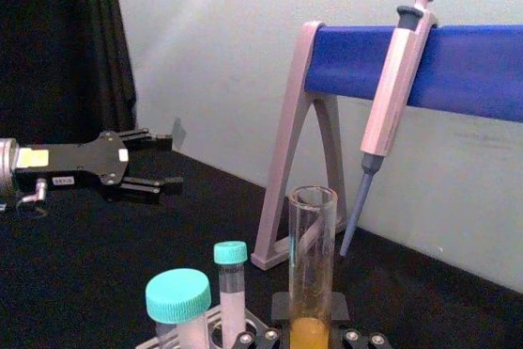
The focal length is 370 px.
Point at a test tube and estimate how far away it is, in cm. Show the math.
Pixel: (307, 259)
Edge pixels: (289, 282), (331, 282)
Size in the image = 331 - 289 = 42 px
Physical size: about 1.5 cm
Depth = focal length * physical size / size in the image = 370 * 1.5 / 42 = 13.2 cm
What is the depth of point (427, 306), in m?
0.381
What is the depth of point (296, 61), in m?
0.395
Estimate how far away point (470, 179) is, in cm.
41.9
